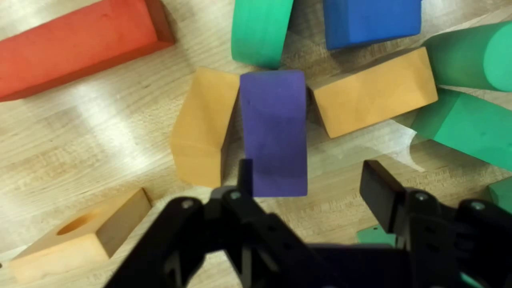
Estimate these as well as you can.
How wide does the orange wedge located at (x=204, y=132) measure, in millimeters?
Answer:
About 39 millimeters across.
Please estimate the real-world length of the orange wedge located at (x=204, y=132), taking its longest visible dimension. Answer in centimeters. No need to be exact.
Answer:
10 centimeters, roughly.
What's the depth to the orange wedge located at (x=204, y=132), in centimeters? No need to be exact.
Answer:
The orange wedge located at (x=204, y=132) sits about 21 centimeters away.
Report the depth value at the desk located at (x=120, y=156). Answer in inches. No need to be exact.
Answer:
Somewhere near 11 inches.
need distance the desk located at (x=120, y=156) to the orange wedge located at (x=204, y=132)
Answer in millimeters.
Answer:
My estimate is 104 millimeters.
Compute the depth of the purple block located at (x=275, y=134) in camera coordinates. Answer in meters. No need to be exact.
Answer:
Looks like 0.18 meters.
